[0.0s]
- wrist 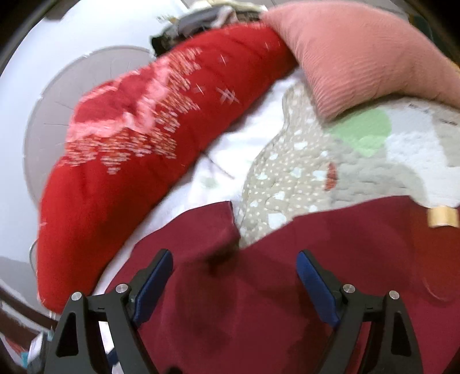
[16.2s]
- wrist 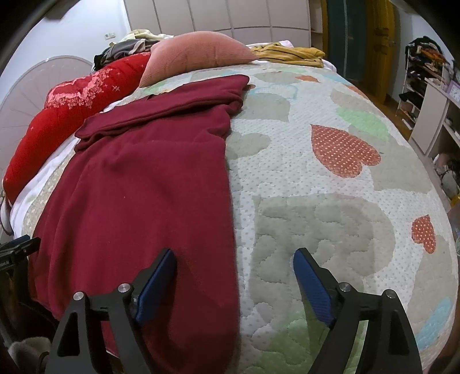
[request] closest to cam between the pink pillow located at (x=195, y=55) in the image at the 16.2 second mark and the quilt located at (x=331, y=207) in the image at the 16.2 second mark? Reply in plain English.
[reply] Of the quilt located at (x=331, y=207) in the image at the 16.2 second mark and the pink pillow located at (x=195, y=55) in the image at the 16.2 second mark, the one nearer the lens is the quilt.
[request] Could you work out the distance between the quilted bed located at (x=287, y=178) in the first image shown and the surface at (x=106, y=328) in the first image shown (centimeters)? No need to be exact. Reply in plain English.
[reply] The distance of the quilted bed located at (x=287, y=178) in the first image shown from the surface at (x=106, y=328) in the first image shown is about 35 cm.
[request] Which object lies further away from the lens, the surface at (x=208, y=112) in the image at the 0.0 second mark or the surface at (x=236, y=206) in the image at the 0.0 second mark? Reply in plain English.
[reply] Comparing the surface at (x=236, y=206) in the image at the 0.0 second mark and the surface at (x=208, y=112) in the image at the 0.0 second mark, the more distant object is the surface at (x=208, y=112) in the image at the 0.0 second mark.
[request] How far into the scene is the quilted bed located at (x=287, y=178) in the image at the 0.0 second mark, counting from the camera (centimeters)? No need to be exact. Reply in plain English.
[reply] The scene depth at the quilted bed located at (x=287, y=178) in the image at the 0.0 second mark is 18 cm.
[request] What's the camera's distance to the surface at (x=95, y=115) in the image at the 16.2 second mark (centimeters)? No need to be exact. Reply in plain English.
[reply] The z-distance from the camera to the surface at (x=95, y=115) in the image at the 16.2 second mark is 30 cm.
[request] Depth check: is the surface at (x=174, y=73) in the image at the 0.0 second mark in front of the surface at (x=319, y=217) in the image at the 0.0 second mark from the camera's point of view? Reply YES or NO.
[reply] NO
